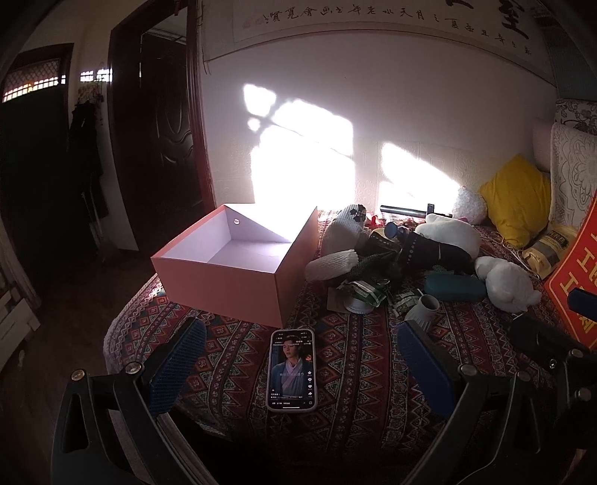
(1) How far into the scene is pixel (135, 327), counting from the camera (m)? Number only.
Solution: 0.400
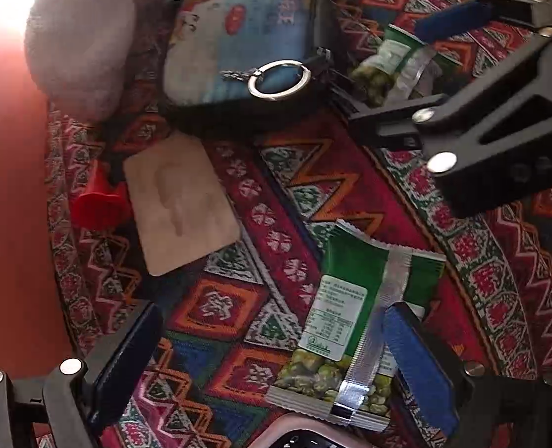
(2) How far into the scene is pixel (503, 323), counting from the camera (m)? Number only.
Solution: 0.125
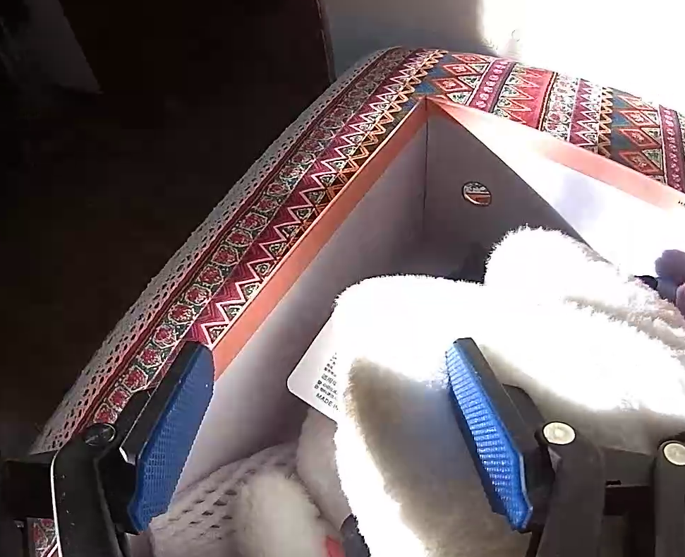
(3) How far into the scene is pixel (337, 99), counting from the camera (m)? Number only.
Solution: 0.416
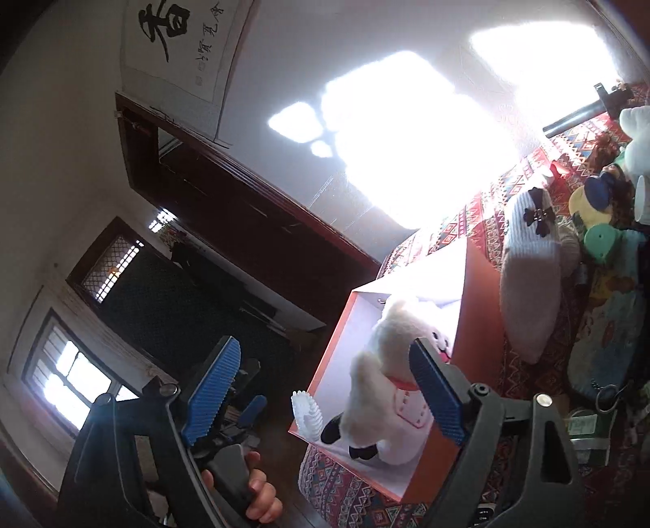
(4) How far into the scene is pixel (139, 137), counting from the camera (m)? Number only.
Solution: 0.975
